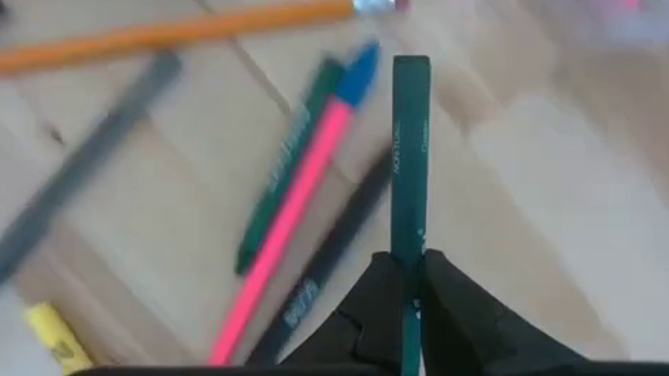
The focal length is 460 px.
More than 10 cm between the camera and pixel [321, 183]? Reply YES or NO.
YES
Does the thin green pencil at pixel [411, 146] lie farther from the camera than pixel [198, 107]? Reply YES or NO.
NO
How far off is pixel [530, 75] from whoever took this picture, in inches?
6.4 in
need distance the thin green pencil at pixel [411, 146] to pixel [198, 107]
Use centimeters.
10.6 cm
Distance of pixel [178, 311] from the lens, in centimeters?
18.5 cm
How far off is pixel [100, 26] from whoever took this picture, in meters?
0.174 m
